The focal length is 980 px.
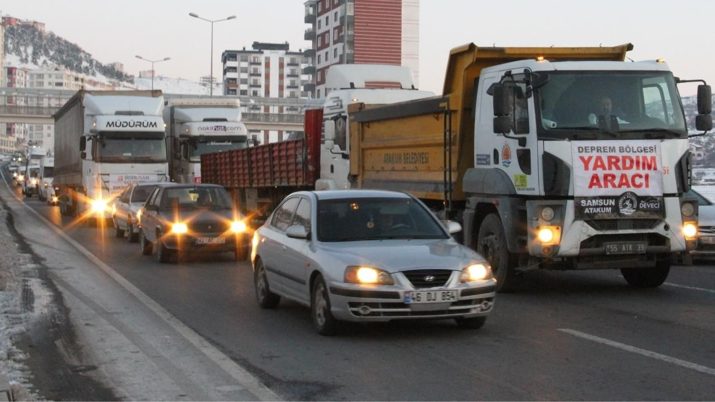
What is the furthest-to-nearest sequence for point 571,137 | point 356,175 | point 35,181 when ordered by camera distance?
point 35,181, point 356,175, point 571,137

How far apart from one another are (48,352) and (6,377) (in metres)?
1.36

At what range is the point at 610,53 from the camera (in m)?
13.7

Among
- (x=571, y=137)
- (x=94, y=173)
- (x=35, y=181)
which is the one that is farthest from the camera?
(x=35, y=181)

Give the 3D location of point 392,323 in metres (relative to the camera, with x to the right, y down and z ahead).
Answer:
(0.36, 1.25, 10.00)

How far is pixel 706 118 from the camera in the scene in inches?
486

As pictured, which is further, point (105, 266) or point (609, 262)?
point (105, 266)

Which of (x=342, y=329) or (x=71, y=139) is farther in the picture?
(x=71, y=139)

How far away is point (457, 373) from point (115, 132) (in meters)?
24.3

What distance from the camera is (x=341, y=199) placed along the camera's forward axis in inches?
404

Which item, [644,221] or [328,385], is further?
[644,221]

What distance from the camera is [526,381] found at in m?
7.02

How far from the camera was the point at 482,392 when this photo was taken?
6.68m

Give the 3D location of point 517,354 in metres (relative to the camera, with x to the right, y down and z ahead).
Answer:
(1.33, 1.28, 8.14)

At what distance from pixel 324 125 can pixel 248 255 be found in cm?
338

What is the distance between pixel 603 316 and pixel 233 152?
20.2m

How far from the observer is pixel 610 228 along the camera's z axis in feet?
38.8

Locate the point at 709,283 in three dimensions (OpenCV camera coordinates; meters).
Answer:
(5.04, 1.19, 14.03)

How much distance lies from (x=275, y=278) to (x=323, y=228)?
1205 millimetres

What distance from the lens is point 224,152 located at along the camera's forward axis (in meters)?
30.6

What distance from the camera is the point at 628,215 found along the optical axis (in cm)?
1183

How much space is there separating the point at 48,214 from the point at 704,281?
2934 centimetres

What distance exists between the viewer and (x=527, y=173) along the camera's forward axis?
12.0m
